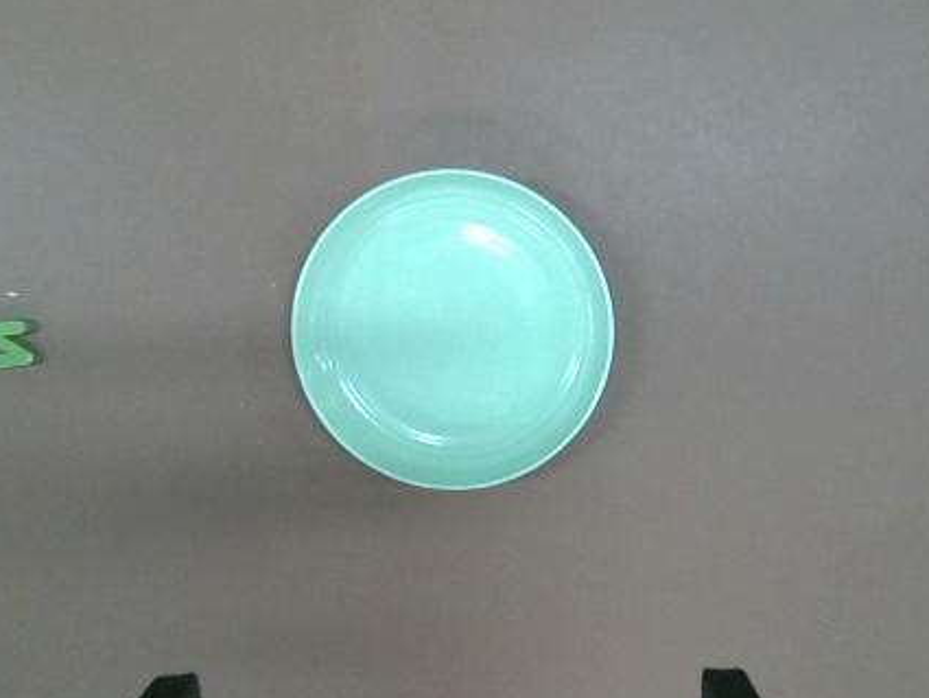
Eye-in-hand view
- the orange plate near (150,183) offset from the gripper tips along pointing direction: Not in view.
